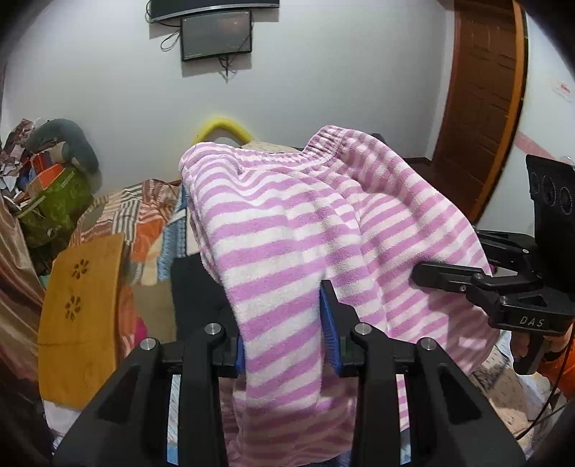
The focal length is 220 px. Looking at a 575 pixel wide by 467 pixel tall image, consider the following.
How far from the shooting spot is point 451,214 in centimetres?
12.7

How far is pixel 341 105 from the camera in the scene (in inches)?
54.98

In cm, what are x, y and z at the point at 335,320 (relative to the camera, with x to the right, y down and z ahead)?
(2.0, 3.7, 8.8)

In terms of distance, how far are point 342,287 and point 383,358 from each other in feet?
0.212

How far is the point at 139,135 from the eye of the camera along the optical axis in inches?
40.86

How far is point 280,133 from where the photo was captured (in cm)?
141.6

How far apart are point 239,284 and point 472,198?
7.044ft

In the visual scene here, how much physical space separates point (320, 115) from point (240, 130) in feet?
1.892

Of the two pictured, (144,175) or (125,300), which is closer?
(125,300)

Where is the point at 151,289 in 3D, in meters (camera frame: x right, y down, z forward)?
(-0.253, 0.104, 0.344)

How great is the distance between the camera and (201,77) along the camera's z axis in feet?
3.207

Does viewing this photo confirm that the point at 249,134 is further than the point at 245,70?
Yes

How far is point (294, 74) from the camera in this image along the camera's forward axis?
3.770ft

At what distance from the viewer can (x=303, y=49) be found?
103.9 cm

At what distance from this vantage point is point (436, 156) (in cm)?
183.3

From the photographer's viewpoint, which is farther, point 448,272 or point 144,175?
point 144,175

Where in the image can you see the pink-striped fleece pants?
[306, 223]

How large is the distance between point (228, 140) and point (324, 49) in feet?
2.951
